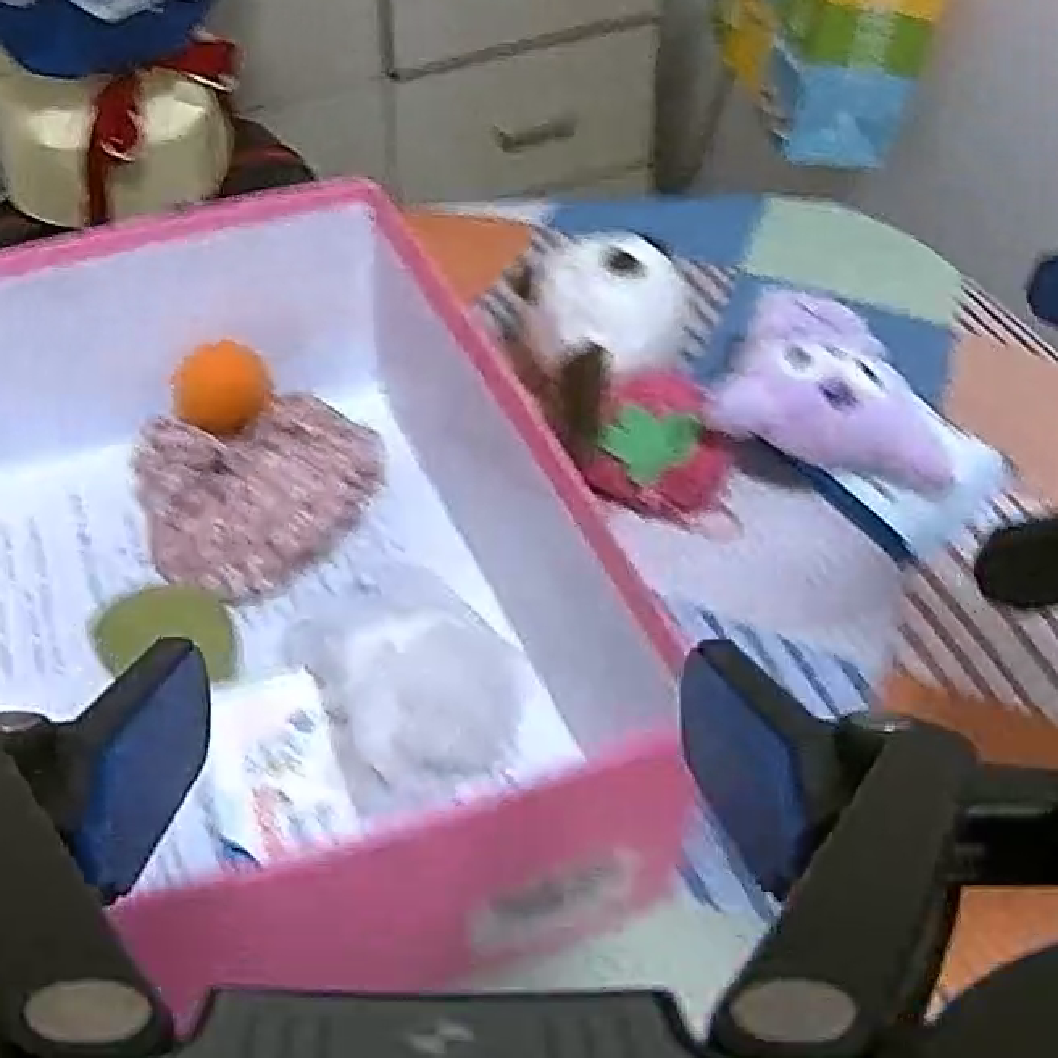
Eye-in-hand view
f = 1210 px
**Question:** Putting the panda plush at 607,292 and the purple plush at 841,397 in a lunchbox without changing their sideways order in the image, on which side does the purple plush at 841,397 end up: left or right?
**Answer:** Right

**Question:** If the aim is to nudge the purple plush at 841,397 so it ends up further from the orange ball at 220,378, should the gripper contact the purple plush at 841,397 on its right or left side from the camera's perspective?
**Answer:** Left

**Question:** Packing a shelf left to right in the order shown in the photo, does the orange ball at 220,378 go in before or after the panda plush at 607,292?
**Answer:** Before

